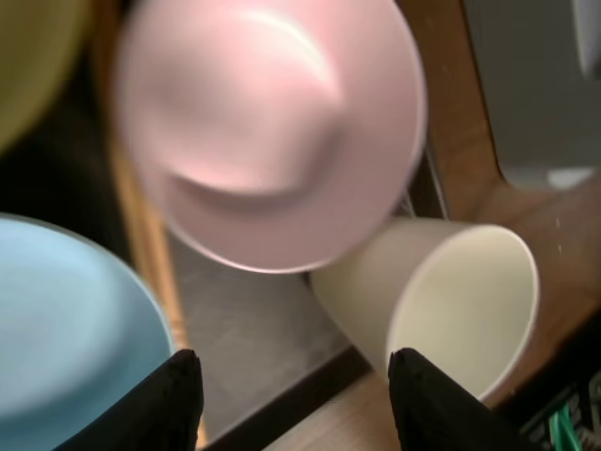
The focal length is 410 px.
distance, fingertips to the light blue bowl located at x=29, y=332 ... 129 mm.
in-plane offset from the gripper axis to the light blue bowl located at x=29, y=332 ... 108 mm left and 40 mm down.
